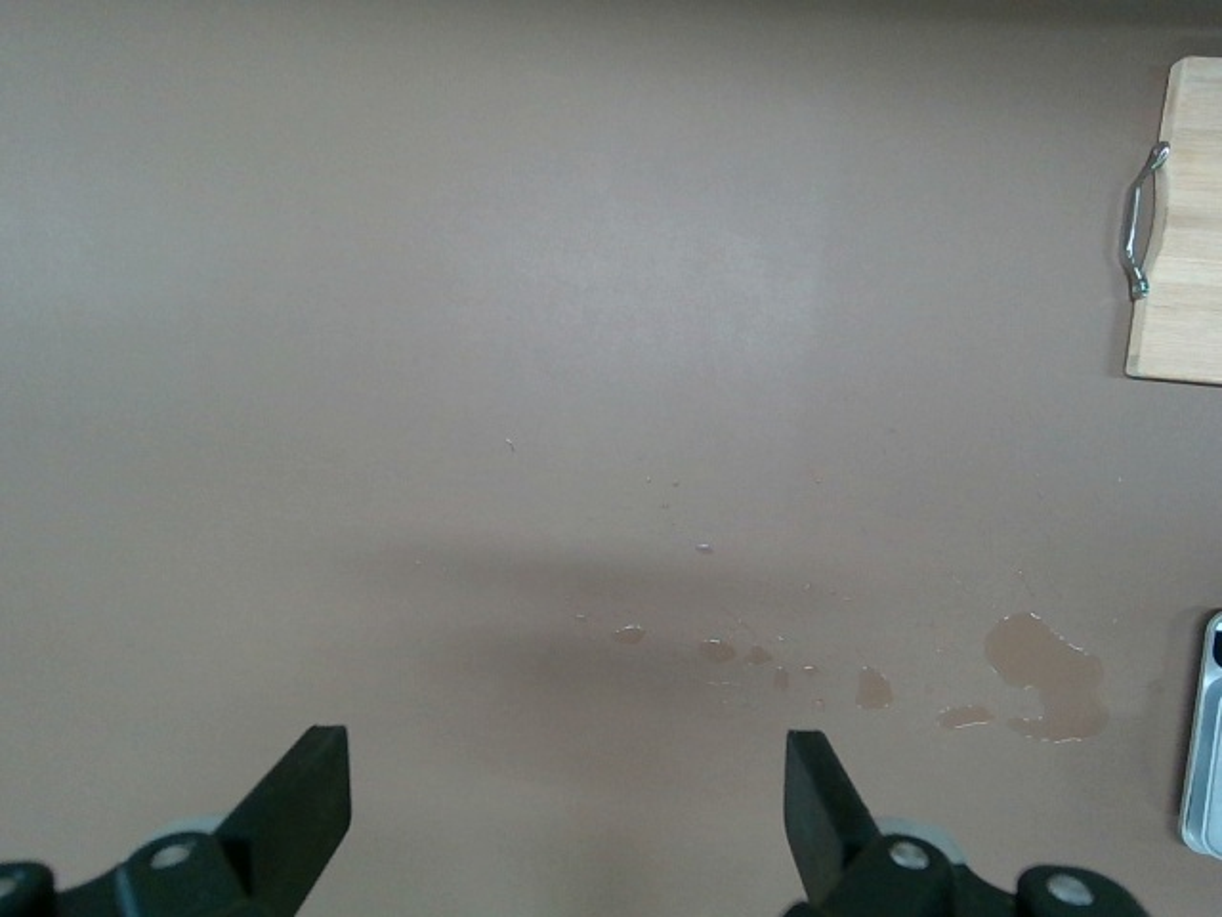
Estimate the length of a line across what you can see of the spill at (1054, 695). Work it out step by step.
Physical size ≈ 11.4 cm
Opposite edges: (1028, 614), (1070, 741)
Size in pixels = √((1070 − 1028)² + (741 − 614)²) = 134 px
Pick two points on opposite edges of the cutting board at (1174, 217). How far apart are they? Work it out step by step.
Physical size ≈ 23.5 cm
Opposite edges: (1174, 67), (1174, 379)
Size in pixels = 379 − 67 = 312 px
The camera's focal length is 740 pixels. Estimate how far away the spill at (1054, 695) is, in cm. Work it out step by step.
Depth = focal length × physical size / size in pixels = 740 × 11.4 / 134 = 63.0 cm
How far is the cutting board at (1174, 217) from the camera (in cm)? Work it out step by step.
Depth = focal length × physical size / size in pixels = 740 × 23.5 / 312 = 55.7 cm
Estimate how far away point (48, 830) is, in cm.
65.3
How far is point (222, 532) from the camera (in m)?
0.622
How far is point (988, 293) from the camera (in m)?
0.579
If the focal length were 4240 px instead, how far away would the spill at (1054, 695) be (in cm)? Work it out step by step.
Depth = focal length × physical size / size in pixels = 4240 × 11.4 / 134 = 360.7 cm
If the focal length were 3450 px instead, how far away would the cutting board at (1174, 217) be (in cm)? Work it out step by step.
Depth = focal length × physical size / size in pixels = 3450 × 23.5 / 312 = 259.9 cm
